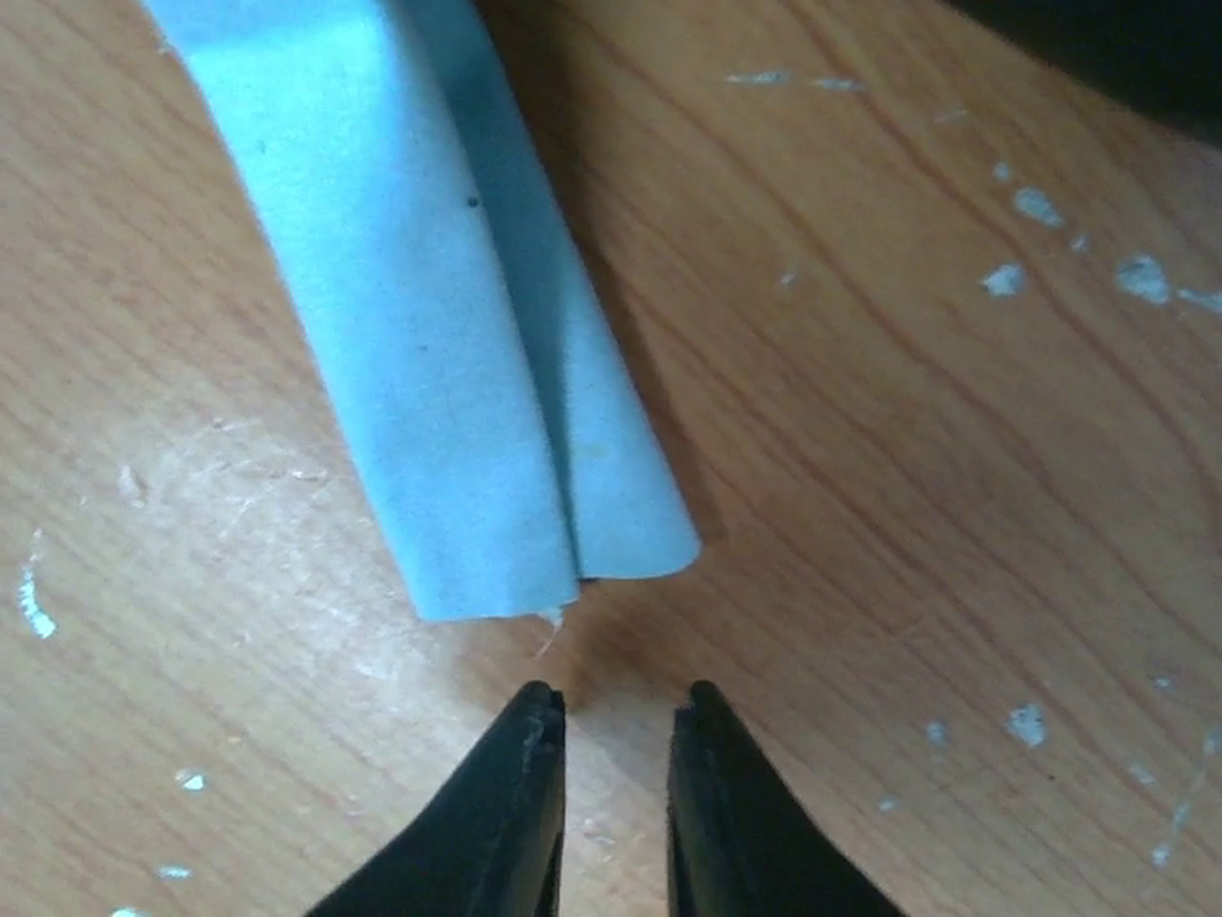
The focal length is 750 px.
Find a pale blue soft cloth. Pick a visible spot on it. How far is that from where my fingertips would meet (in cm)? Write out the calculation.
Where the fingertips would meet: at (622, 709), depth ≈ 9.6 cm
Pale blue soft cloth: at (506, 457), depth ≈ 9.0 cm
Ahead = object depth − fingertip depth = 9.0 − 9.6 = -0.6 cm
Right of the fingertips ≈ -1.4 cm
Down from the fingertips ≈ -3.2 cm
Distance = √(ahead² + right² + down²) = √((-0.6)² + (-1.4)² + (-3.2)²) = 3.5 cm
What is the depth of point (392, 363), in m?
0.085
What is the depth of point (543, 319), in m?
0.091
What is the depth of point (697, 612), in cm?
10.0
